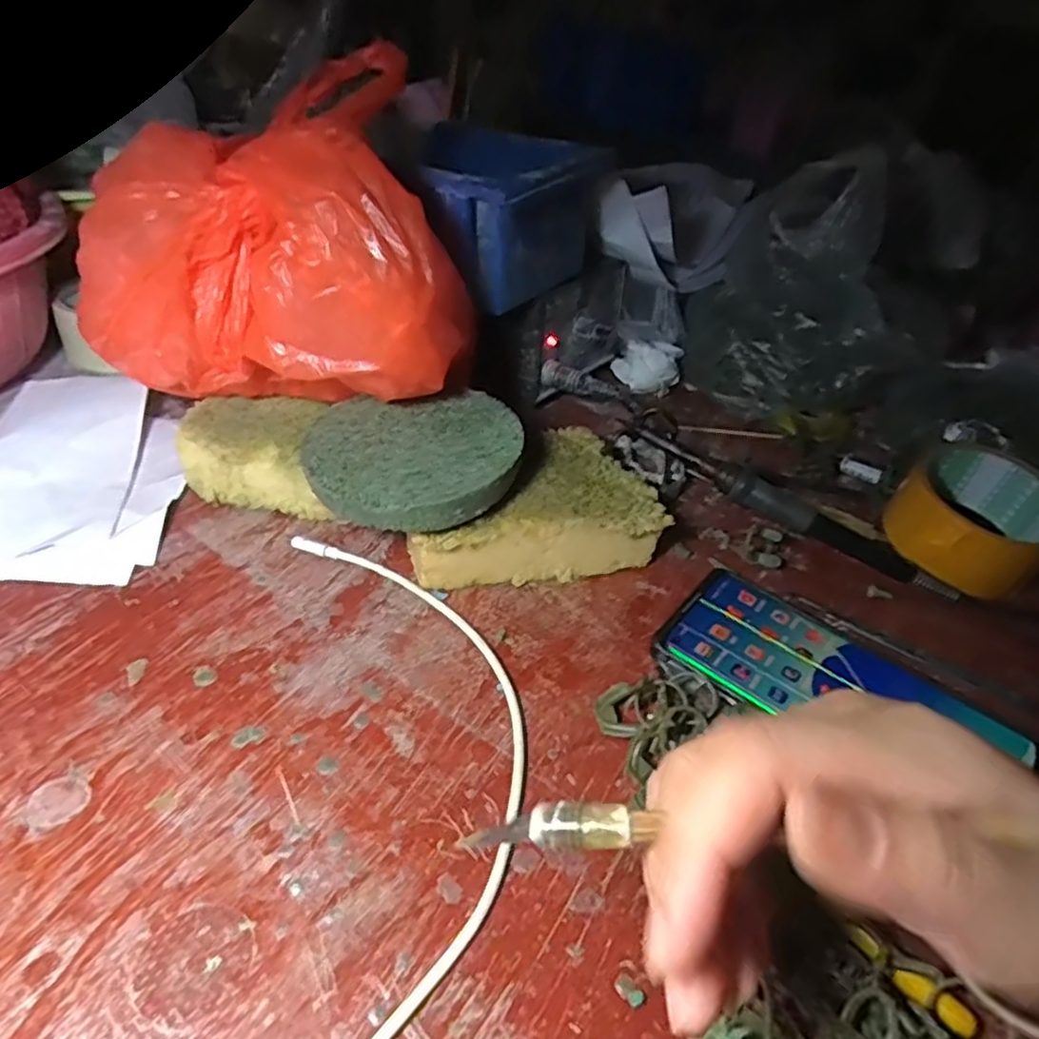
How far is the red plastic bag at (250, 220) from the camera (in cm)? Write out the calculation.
Edge pixels: (78, 306), (473, 306)
True size ≈ 20.3 cm
Size in pixels = 473 - 78 = 395 px
Focal length ≈ 690 px
Distance = focal length · true size / size in pixels = 690 · 20.3 / 395 = 35.5 cm
